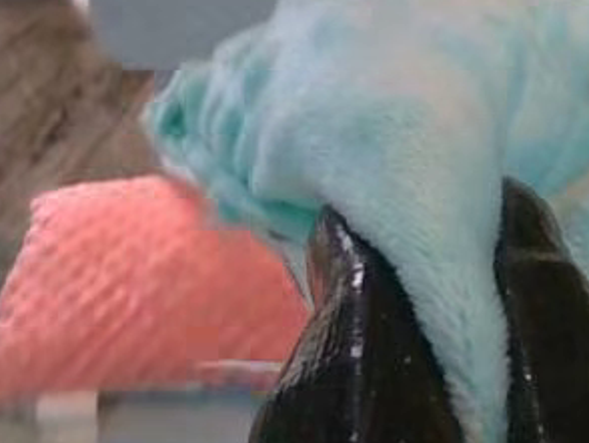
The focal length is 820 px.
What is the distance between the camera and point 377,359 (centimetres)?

6.3

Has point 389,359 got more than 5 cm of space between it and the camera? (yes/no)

Yes.

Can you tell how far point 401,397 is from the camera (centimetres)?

6.1

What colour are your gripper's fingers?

Black

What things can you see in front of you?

A fluffy pale turquoise cloth, a pink dimpled item, a brown surface and a grey object

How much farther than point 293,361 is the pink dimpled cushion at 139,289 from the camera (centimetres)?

61.5

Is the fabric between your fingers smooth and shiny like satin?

No, the fabric between your fingers is soft and fuzzy.

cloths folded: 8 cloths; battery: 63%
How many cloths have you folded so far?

You have folded 8 cloths so far.

